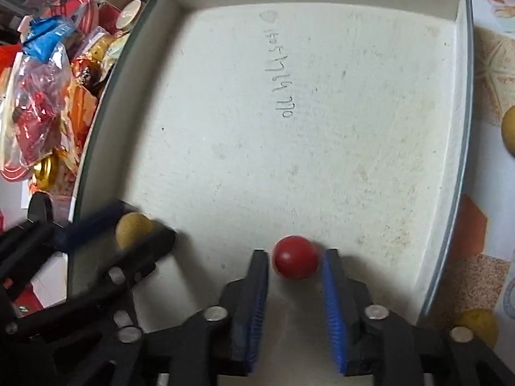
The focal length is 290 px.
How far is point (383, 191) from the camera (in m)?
0.13
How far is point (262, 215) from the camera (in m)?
0.14
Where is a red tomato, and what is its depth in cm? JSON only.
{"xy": [295, 256], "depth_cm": 11.6}
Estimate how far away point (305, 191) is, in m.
0.14
